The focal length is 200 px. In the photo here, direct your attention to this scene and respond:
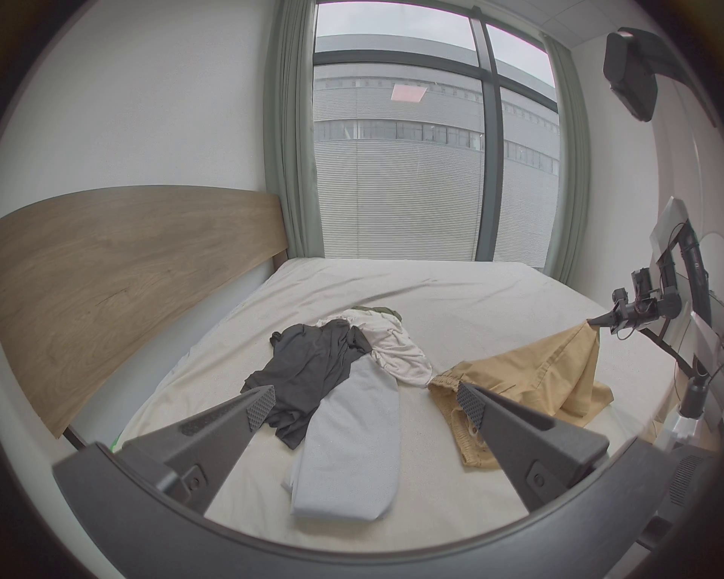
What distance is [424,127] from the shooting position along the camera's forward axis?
3.935 ft

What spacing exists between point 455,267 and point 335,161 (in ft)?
3.844

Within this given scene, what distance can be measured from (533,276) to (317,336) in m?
1.467

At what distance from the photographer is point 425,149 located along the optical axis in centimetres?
127.0

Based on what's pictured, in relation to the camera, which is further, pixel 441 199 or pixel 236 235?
pixel 441 199

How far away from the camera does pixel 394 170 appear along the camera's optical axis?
52.81 inches

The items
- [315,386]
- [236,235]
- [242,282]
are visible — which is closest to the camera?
[315,386]

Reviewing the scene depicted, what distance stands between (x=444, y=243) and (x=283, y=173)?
1351 millimetres

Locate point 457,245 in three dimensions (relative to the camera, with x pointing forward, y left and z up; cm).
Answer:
(155.6, -82.3, 38.0)

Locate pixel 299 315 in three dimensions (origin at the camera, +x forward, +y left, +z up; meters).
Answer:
(0.672, 0.220, -0.091)

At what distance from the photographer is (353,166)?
1.329 m

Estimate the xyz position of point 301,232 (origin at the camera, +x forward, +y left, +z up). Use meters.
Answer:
(1.340, 0.433, 0.415)

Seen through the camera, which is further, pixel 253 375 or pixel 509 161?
pixel 509 161

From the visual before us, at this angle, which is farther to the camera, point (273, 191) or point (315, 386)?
point (273, 191)

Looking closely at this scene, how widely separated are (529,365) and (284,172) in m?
1.568

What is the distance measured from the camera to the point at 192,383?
34.2cm

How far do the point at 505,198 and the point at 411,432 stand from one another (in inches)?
70.96

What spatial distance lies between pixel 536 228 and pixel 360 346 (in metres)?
1.961

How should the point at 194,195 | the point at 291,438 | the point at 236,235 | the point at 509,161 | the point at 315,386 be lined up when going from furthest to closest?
the point at 509,161, the point at 236,235, the point at 194,195, the point at 315,386, the point at 291,438

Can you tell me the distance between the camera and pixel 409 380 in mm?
410

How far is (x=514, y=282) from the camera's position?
0.978m

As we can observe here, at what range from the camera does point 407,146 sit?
1267 mm

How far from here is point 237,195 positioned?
0.770m
